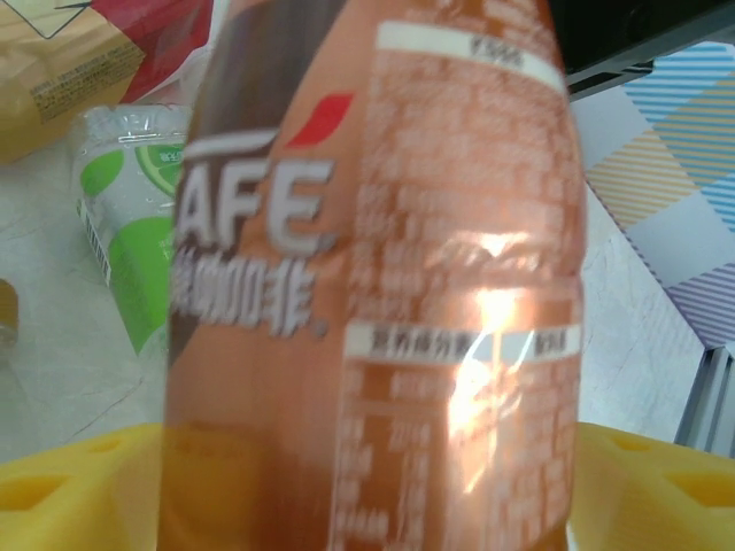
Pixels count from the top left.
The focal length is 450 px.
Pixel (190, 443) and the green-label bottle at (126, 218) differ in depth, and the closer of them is pixel (190, 443).
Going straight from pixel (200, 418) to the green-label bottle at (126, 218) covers 12.8cm.
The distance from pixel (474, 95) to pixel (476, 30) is 0.9cm.
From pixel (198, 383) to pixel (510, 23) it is 6.7cm.
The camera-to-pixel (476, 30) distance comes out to 6.0cm.
